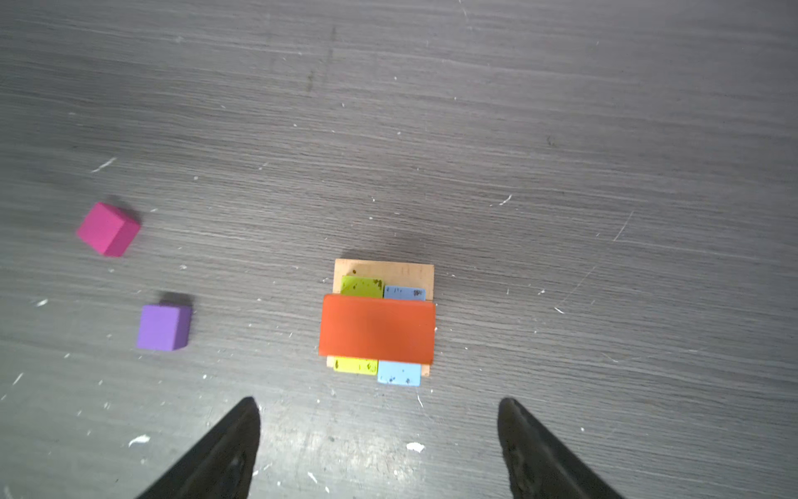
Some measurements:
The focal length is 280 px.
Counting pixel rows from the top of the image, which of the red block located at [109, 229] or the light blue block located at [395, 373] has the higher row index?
The light blue block
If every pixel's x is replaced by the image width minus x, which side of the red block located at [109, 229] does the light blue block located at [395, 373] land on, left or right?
Left
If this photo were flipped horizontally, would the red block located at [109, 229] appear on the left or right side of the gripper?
Right
